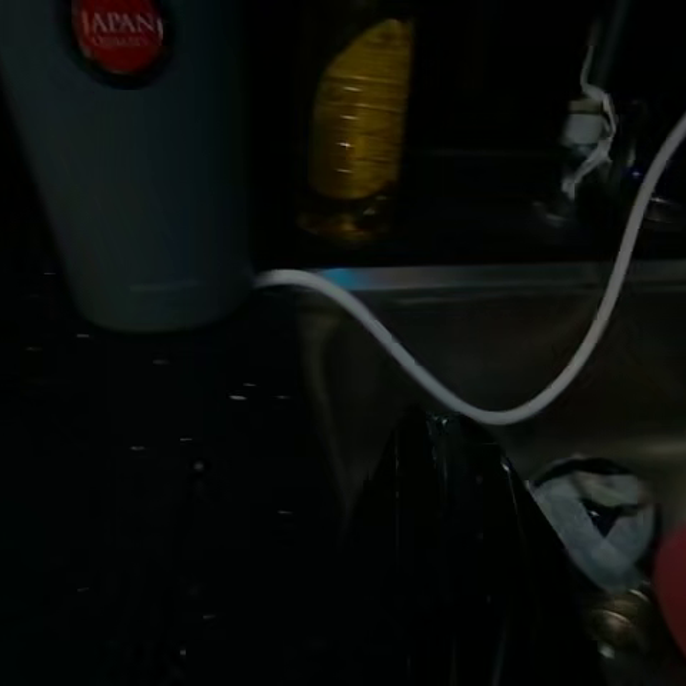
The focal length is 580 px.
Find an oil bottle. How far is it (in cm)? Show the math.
Position in the image: (358, 42)
Endpoints: (301, 121), (403, 123)
Span in the image = sqrt((403 - 301)**2 + (123 - 121)**2) = 102 px
Real span ~ 7.7 cm
Depth = focal length * real span / span in the image = 580 * 7.7 / 102 = 43.8 cm
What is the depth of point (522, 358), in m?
0.516
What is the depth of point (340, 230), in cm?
47.6
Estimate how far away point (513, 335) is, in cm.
50.0
